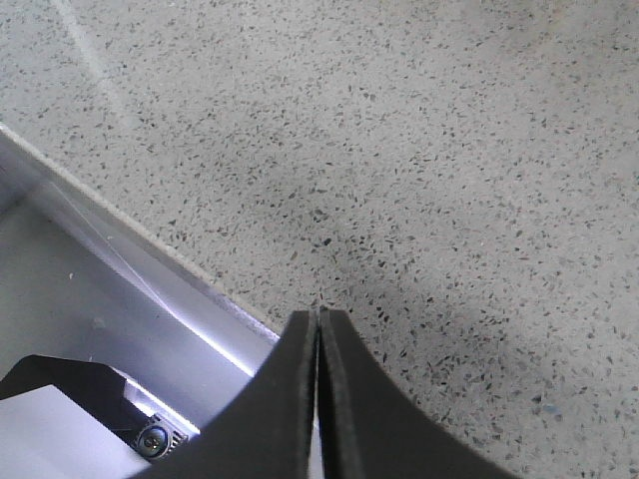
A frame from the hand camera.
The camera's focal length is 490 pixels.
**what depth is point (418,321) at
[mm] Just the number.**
193

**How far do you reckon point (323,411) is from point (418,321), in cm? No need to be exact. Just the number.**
10

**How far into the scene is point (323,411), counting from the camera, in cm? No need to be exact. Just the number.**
10

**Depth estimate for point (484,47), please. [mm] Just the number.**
256

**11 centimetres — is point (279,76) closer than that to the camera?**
nope

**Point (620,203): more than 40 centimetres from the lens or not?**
nope

